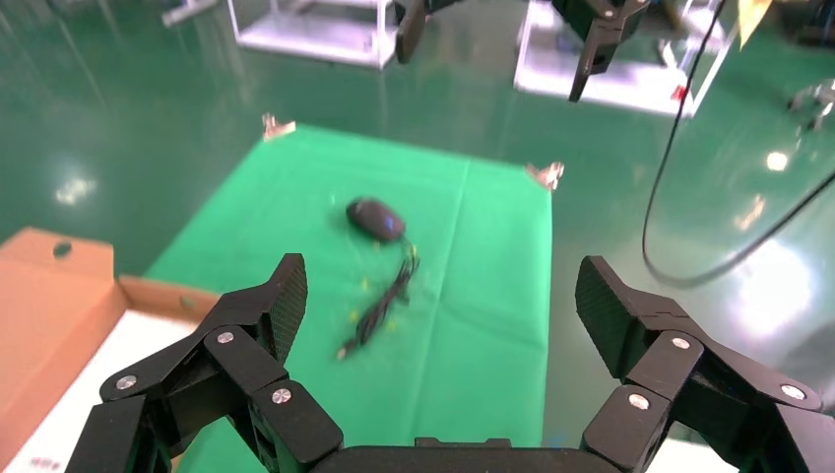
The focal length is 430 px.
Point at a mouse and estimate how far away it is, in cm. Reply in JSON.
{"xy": [372, 217], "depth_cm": 63.5}
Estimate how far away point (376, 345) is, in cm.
55.0
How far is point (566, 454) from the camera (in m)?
0.072
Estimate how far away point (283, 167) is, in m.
0.764
